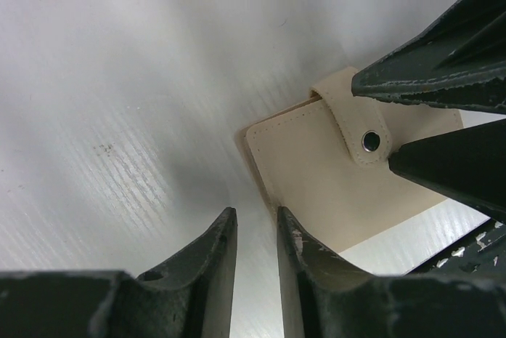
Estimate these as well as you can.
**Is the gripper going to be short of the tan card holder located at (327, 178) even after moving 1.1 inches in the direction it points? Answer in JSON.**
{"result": false}

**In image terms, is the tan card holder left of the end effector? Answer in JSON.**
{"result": false}

